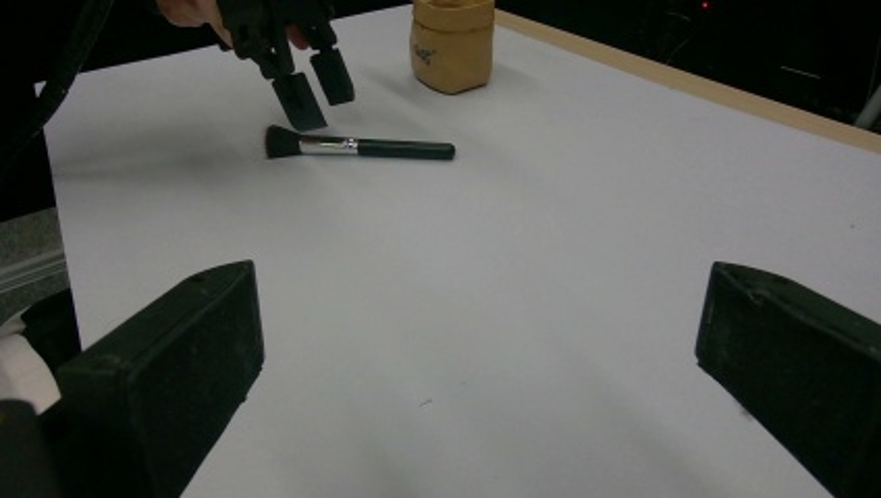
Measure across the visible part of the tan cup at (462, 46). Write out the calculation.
Real span ≈ 7.4 cm
Endpoints: (410, 46), (491, 46)
Span in pixels = 491 - 410 = 81 px
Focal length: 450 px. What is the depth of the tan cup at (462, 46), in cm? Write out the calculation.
Distance = focal length * real span / span in pixels = 450 * 7.4 / 81 = 41.1 cm
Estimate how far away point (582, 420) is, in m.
0.189
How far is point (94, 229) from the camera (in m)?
0.290
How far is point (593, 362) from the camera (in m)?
0.210
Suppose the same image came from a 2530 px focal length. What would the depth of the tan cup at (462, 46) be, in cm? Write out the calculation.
Distance = focal length * real span / span in pixels = 2530 * 7.4 / 81 = 231.1 cm
